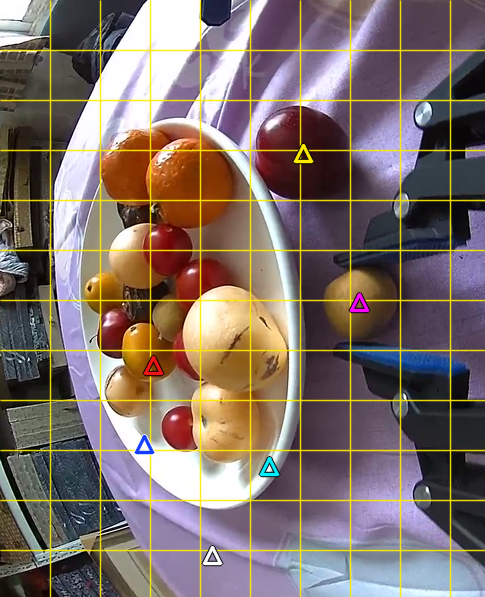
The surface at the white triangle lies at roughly 243 millimetres from the camera.
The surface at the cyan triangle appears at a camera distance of 119 millimetres.
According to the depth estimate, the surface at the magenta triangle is 101 millimetres from the camera.
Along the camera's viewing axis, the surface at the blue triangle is 231 millimetres out.
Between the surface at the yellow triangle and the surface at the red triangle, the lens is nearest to the surface at the yellow triangle.
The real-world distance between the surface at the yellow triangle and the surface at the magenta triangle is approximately 58 millimetres.
